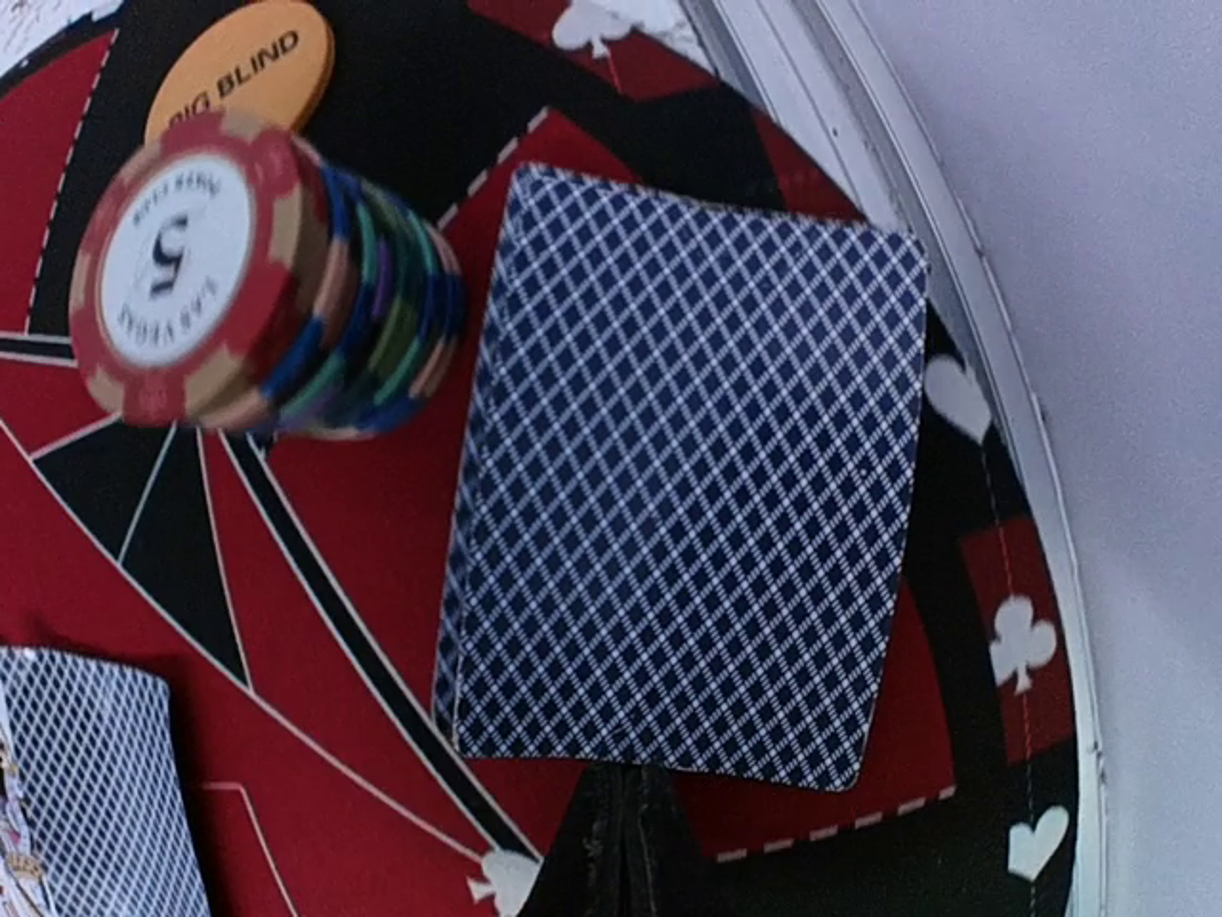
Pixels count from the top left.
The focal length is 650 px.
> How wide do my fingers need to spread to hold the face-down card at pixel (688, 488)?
6.2 cm
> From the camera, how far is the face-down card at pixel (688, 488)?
8.6 cm
